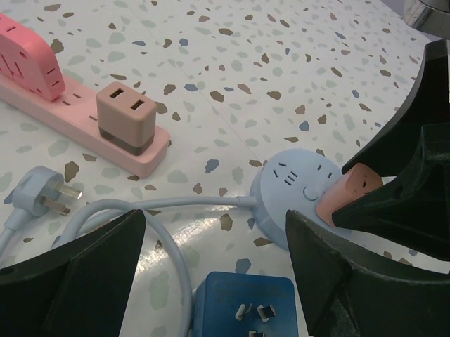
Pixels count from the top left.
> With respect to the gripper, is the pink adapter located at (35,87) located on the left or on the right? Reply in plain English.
For alignment with the pink adapter located at (35,87), the direction of travel is left.
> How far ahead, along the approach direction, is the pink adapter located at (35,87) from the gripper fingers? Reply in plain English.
The along-axis distance from the fingertips to the pink adapter located at (35,87) works out to 0.123 meters.
